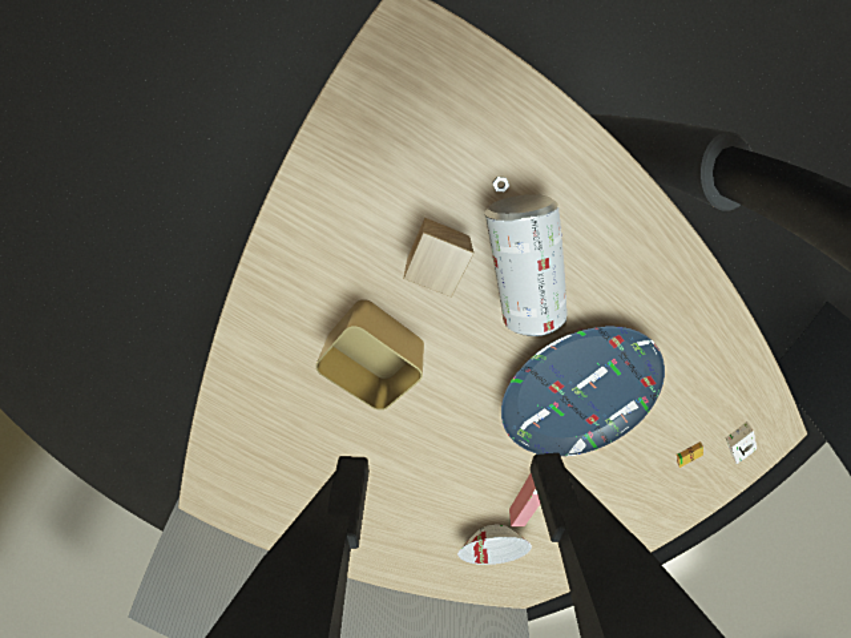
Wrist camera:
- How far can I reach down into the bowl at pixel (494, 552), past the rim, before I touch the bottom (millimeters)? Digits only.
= 44
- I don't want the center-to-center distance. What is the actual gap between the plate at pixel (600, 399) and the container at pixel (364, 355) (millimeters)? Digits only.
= 108
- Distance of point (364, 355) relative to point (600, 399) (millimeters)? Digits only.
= 320
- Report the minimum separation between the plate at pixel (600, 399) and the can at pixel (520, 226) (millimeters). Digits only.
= 38
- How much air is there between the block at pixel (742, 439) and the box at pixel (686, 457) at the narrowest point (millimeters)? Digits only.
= 62
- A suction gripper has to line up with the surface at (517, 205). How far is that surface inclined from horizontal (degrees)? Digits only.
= 90
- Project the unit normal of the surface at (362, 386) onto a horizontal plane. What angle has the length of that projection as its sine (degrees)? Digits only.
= 90
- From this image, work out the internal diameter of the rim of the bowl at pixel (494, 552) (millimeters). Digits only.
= 144
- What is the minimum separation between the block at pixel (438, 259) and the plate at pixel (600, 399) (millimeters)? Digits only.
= 129
